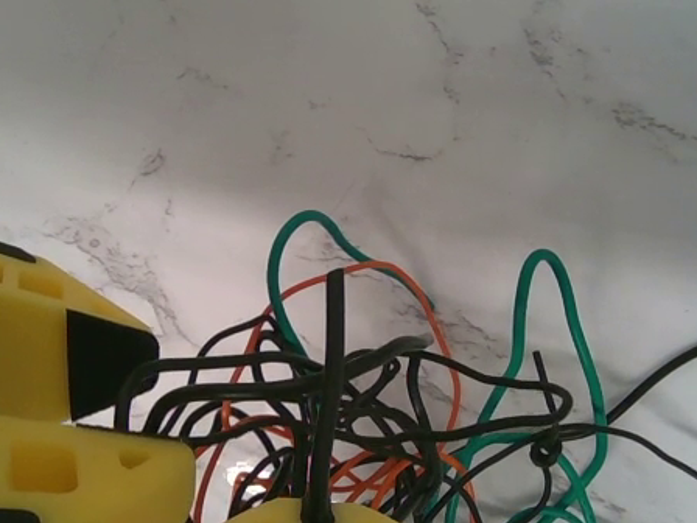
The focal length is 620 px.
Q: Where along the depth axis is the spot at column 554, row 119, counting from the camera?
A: ~187 millimetres.
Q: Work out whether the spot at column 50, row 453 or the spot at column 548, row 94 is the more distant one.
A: The spot at column 548, row 94.
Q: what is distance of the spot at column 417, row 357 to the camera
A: ~197 millimetres.
